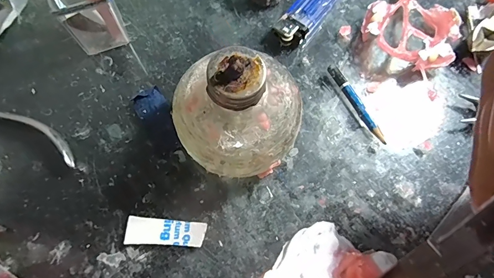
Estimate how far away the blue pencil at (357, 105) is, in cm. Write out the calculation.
Edge pixels: (331, 65), (384, 144)
Physical span across the view ≈ 6.7 cm
Span in pixels = √((384 − 331)² + (144 − 65)²) = 95 px
Focal length ≈ 330 px
Depth = focal length × physical span ÷ span in pixels = 330 × 6.7 ÷ 95 = 23.3 cm
